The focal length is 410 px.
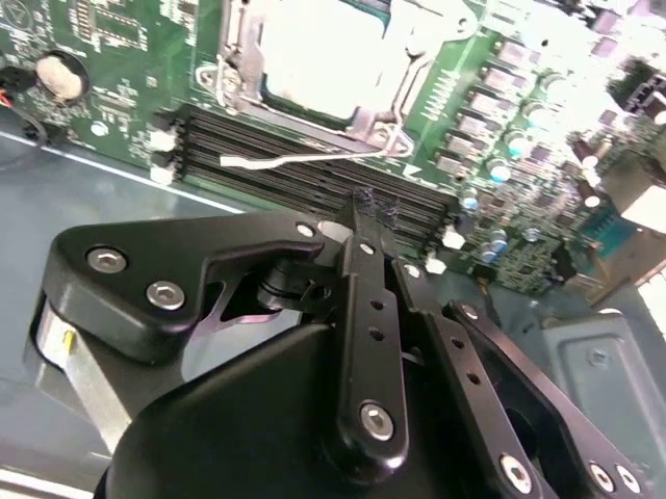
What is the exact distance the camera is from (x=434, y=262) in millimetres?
216

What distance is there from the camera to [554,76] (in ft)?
0.527

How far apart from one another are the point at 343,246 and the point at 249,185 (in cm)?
11.4

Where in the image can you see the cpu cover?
(312, 111)

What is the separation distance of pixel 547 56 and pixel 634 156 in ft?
0.202

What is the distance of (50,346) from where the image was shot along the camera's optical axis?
7.3 centimetres

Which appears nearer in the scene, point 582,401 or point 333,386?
point 333,386

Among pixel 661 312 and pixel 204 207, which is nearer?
pixel 661 312

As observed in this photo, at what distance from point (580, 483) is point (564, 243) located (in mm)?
164

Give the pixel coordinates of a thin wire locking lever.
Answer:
(302, 158)

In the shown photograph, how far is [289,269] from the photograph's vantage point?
0.108m

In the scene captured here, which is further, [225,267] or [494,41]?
[494,41]

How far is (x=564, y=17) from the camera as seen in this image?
0.148 metres

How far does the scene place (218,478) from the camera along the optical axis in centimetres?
5.2

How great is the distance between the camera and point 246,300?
107 millimetres

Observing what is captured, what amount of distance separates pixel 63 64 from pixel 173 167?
63 millimetres

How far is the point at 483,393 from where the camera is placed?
3.14 inches

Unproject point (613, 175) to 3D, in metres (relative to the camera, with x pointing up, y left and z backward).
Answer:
(0.033, -0.127, -0.184)

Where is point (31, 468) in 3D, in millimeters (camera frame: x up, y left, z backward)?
(-65, 88, -120)
